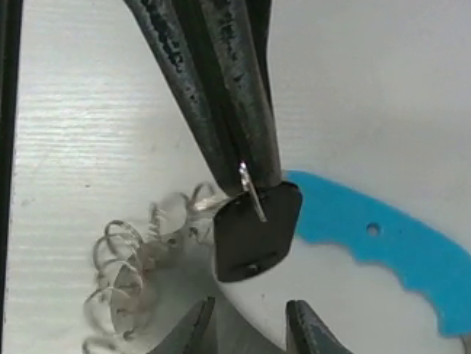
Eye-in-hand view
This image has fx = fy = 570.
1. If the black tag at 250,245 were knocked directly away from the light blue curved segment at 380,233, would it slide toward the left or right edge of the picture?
Left
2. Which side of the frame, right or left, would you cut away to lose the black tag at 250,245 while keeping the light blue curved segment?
Left
